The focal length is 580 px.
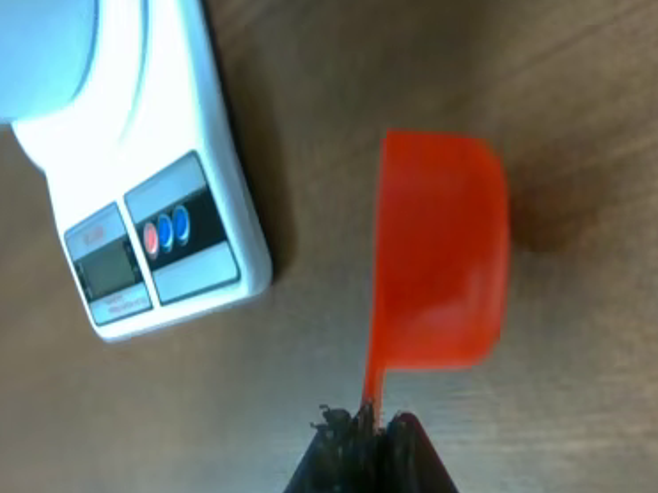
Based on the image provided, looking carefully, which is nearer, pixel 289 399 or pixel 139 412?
pixel 289 399

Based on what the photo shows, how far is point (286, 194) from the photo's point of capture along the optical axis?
234mm

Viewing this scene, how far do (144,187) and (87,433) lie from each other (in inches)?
8.34

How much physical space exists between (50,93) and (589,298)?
22.2 cm

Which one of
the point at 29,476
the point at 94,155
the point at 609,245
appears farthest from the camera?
the point at 29,476

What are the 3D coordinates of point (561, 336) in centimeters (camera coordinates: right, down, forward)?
(6.6, 2.5, 15.9)

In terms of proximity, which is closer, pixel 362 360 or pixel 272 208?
pixel 362 360

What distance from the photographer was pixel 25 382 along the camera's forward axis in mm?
470

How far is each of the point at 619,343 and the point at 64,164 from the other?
26.0 cm

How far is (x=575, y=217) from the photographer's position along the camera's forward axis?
0.498 ft

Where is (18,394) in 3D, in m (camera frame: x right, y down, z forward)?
(-0.245, 0.117, 0.483)

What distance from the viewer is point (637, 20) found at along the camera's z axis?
0.135 metres

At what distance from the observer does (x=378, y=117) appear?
0.196 metres

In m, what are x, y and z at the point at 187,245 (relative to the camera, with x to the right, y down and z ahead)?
(-0.060, -0.001, 0.255)

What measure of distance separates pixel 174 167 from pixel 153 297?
0.070 m

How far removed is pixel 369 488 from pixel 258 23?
0.202 meters

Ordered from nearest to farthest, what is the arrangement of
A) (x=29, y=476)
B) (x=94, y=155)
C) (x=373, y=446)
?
(x=373, y=446) → (x=94, y=155) → (x=29, y=476)

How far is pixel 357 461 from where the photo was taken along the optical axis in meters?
0.079

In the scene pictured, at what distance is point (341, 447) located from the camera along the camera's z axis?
7.8 centimetres

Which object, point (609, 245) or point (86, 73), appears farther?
point (86, 73)

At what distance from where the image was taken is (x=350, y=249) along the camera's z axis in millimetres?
213

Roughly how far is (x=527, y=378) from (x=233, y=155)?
14.3cm

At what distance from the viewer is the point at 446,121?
178 mm
